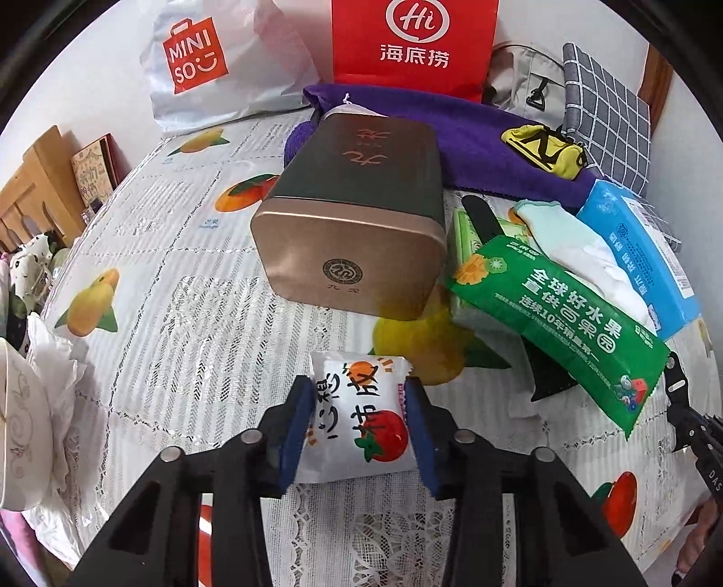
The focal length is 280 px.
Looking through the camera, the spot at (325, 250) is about 111mm away.
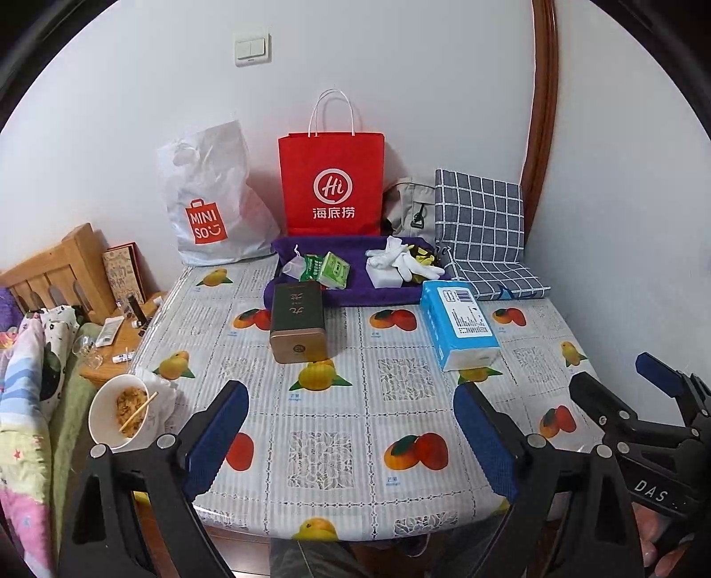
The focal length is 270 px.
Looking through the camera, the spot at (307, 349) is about 390mm away.
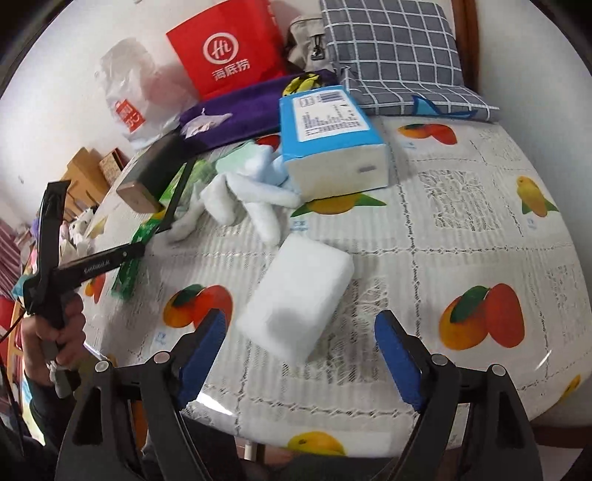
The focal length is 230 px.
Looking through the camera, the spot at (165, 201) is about 266mm away.
